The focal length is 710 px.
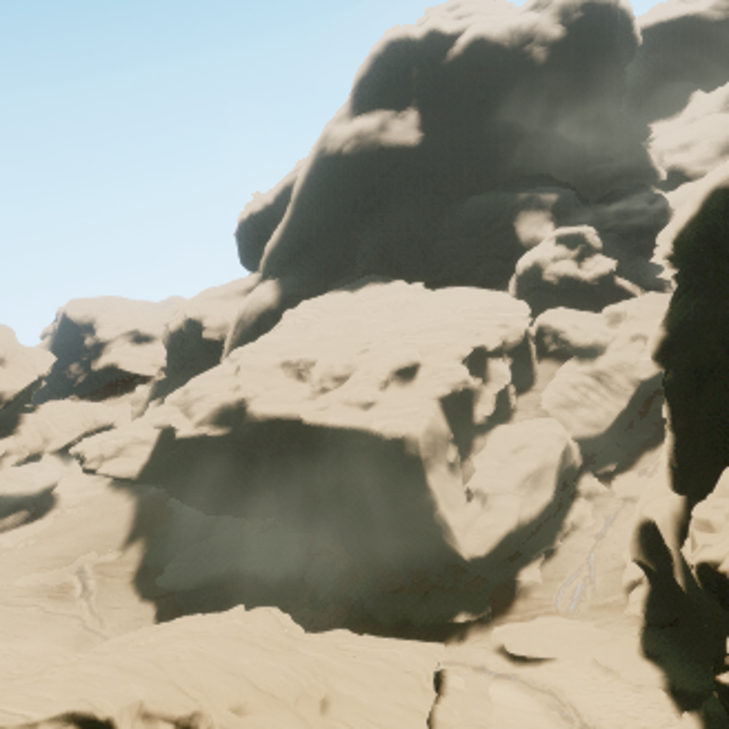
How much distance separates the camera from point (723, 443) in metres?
26.5

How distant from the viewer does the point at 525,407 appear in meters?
50.2

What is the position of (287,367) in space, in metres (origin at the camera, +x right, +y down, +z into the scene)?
(-5.91, 0.03, 54.66)

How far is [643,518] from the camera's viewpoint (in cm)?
3478

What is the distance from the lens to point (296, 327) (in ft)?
200

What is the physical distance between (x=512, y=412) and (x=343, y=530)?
14.1 meters

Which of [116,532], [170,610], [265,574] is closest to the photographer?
[265,574]

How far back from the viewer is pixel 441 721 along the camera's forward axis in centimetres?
2950

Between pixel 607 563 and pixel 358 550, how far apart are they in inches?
578

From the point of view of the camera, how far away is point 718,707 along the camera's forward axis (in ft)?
92.8

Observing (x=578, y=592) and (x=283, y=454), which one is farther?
(x=283, y=454)

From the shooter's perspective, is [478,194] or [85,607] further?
[478,194]

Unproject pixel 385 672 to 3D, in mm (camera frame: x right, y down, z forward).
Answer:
(809, 11950, 29160)

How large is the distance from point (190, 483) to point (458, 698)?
1134 inches

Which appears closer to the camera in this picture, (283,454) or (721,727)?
(721,727)

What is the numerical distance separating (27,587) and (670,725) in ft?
203

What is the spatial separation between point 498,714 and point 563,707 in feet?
9.32

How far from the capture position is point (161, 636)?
3010 cm

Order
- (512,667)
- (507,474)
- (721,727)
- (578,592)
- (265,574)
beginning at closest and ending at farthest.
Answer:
(721,727)
(512,667)
(578,592)
(507,474)
(265,574)

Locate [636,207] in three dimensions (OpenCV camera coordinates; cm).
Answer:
(2798, -1637, 7231)

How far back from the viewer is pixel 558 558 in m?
41.4

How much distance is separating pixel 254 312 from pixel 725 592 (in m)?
64.6

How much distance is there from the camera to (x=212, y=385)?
54785mm
